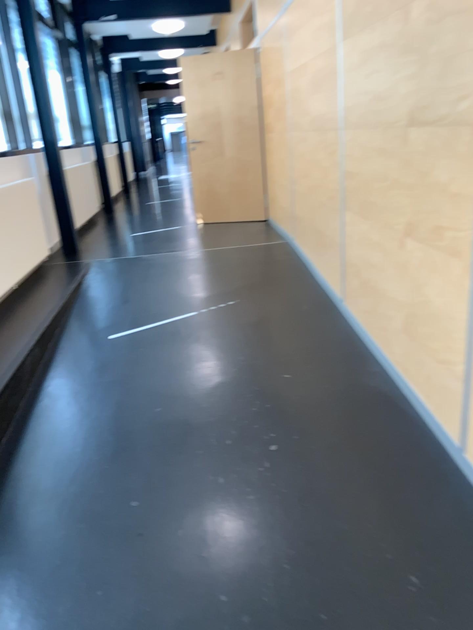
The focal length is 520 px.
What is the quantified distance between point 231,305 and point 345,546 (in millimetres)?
2309

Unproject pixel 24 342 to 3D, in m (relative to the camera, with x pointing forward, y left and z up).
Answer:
(3.12, 1.26, -0.20)

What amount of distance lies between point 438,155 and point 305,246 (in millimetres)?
2488

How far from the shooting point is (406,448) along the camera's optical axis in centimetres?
230

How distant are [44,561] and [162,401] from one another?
1.04m

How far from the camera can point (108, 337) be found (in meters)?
3.54

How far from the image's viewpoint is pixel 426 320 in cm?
233

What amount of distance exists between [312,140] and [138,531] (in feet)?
10.2

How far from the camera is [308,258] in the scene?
4.53m

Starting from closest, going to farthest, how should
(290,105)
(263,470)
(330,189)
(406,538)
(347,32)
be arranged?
(406,538)
(263,470)
(347,32)
(330,189)
(290,105)

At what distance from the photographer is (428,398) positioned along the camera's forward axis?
2.38 meters

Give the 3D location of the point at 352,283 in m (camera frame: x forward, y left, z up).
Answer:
(3.38, -0.76, 0.16)

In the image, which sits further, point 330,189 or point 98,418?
point 330,189

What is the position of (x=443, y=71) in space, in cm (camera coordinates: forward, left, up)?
(197, -79, 90)

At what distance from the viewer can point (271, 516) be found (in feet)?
6.52

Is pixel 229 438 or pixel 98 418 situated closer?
pixel 229 438

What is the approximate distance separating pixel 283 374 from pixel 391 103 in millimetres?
1506

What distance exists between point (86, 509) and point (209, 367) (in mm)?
1186

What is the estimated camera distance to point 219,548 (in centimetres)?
187

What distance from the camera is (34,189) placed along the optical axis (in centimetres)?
485

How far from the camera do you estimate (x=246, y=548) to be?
1858 millimetres

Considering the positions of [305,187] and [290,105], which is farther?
[290,105]

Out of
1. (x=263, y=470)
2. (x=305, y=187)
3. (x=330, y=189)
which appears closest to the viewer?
(x=263, y=470)
